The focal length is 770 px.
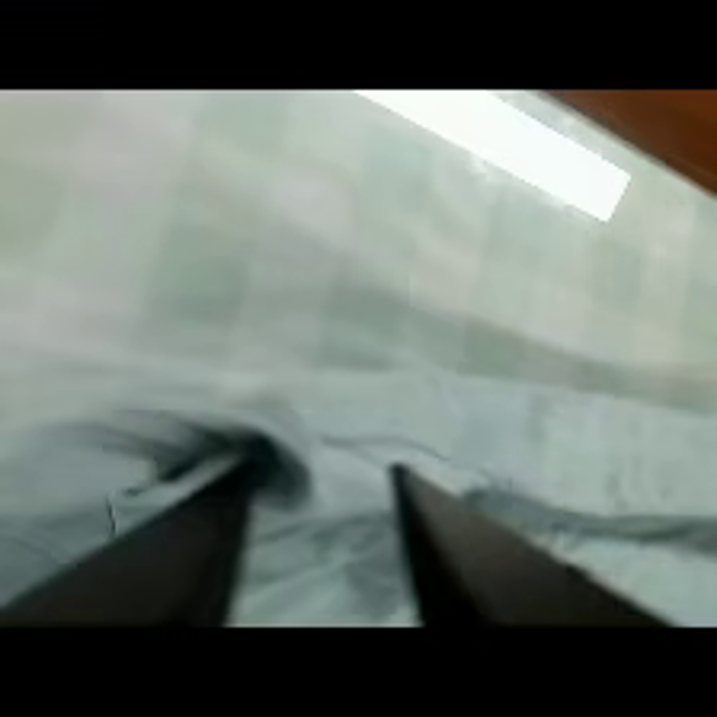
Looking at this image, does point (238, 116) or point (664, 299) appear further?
point (664, 299)

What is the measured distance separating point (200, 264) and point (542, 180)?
0.202m

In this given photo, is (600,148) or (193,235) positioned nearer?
(193,235)

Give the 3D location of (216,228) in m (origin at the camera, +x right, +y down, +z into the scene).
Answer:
(-0.049, -0.059, 0.319)

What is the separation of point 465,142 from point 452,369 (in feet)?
0.379

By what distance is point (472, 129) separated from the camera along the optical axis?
39.1cm

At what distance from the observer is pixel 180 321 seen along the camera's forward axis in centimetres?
31.0

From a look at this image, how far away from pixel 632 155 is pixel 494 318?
0.149 meters

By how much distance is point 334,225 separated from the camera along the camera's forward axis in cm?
34.8

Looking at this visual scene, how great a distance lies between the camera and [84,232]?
0.292 m

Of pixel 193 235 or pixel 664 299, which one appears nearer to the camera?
pixel 193 235

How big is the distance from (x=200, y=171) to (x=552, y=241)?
0.199 meters

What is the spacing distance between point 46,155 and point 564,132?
10.89 inches

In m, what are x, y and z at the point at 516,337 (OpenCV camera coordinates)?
(0.095, -0.017, 0.399)

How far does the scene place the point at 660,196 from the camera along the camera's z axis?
1.517 feet

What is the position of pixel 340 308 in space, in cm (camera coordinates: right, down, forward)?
(0.3, -2.8, 34.7)

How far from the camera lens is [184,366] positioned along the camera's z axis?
0.310 m

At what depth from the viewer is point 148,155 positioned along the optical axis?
0.306m

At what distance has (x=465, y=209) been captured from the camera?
1.268ft

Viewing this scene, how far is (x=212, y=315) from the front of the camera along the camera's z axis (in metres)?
0.317
